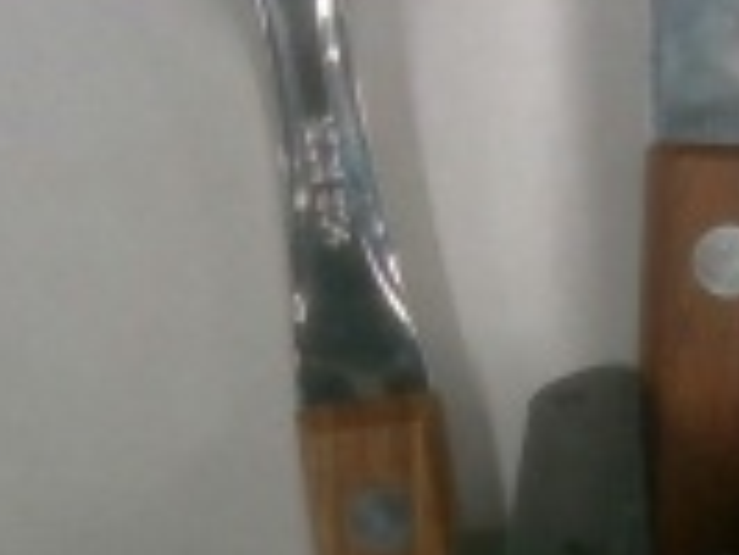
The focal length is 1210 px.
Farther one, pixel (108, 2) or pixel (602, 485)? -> Pixel (108, 2).
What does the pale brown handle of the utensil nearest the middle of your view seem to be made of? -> It seems to be made of wood.
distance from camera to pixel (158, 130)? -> 12.2 cm.
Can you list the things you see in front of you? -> I see a shiny metal utensil with a riveted handle, part of another riveted-handled utensil at the right edge, and a dark grey rounded object between them, all against a pale surface.
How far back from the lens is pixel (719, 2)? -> 8.9 cm.
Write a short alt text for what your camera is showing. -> Blurry close-up of two partly visible utensils with brown handles and metal upper parts on a pale background, with a dark grey object near the bottom.
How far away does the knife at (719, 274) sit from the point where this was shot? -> 8.6 cm.
